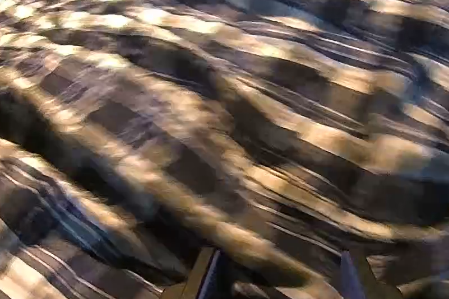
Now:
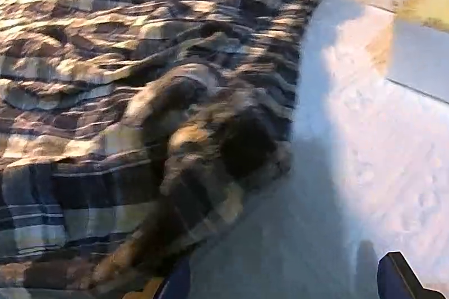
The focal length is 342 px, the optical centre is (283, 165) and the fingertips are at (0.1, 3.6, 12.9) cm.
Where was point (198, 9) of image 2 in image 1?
[442, 83]
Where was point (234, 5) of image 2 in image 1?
out of view
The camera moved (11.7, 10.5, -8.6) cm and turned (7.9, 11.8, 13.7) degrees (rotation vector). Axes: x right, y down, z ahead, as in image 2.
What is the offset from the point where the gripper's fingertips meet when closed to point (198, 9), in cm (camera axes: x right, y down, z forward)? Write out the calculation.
In image 1: (442, 83)
Lens distortion: too large to triangulate
Estimated depth ≈ 26.7 cm
Right of the camera ≈ -7.4 cm
Down from the camera ≈ -13.5 cm
Offset = (right, down, depth) − fingertips = (-7.4, -13.5, 26.7) − (0.1, 3.6, 12.9) = (-7.5, -17.1, 13.8) cm
Between the fingers? no
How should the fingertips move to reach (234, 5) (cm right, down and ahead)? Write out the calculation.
In image 1: out of view, so can't triangulate
Estimated depth ≈ 25.2 cm
Right of the camera ≈ -4.0 cm
Down from the camera ≈ -12.9 cm
Offset = (right, down, depth) − fingertips = (-4.0, -12.9, 25.2) − (0.1, 3.6, 12.9) = (-4.1, -16.5, 12.3) cm
Between the fingers? no
